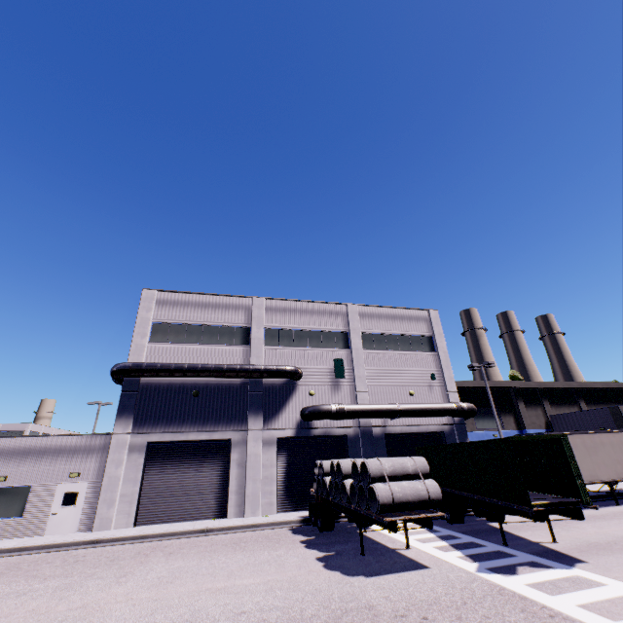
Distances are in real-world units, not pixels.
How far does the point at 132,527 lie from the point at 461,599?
17457 mm

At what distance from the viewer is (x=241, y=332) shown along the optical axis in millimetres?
23812

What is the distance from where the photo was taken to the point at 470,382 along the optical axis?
37750 mm

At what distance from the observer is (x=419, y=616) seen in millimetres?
6918

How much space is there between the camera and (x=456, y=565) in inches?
391

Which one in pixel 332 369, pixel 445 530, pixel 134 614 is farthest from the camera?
pixel 332 369

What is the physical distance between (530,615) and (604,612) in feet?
5.20

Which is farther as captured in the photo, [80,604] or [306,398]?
[306,398]

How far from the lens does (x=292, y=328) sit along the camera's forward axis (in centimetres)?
2483

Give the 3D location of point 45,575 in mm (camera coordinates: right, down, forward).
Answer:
(-9348, 9280, 10938)

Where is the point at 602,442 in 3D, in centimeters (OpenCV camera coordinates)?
(1781, 803, 1909)

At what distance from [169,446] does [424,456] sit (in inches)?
637

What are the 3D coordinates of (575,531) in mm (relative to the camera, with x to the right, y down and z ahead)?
(11010, 9185, 12977)

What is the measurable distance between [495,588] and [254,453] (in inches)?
587

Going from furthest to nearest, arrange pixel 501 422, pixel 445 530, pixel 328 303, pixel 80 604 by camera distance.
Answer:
1. pixel 501 422
2. pixel 328 303
3. pixel 445 530
4. pixel 80 604

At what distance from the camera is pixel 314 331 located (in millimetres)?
25344

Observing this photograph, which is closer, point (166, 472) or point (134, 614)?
point (134, 614)

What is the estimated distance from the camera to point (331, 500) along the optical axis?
15.8m

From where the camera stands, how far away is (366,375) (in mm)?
24672

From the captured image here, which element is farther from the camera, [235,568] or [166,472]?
[166,472]

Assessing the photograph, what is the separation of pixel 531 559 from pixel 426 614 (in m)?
5.63

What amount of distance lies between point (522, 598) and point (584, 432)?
16388mm

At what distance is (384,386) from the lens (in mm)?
24625
